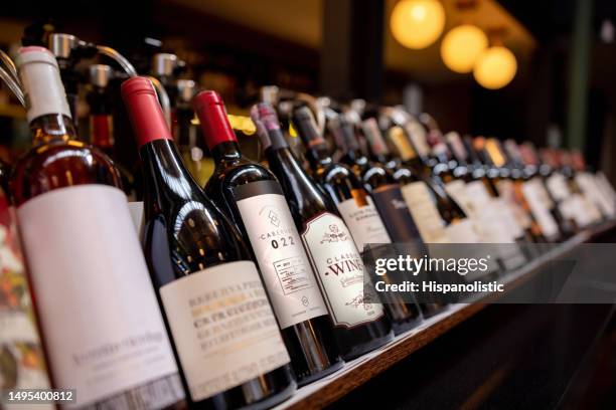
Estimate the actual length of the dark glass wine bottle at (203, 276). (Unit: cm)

Roughly 27.3 centimetres at its longest.

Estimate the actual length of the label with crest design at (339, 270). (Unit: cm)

Roughly 11.1 centimetres at its longest.

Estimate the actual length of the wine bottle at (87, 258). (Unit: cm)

Roughly 26.9 centimetres at its longest.

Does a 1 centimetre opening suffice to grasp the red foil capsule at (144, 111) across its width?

no

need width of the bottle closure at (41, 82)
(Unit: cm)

Something like 2.9 centimetres.

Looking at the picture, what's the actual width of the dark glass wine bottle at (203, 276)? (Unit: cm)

7.8 centimetres

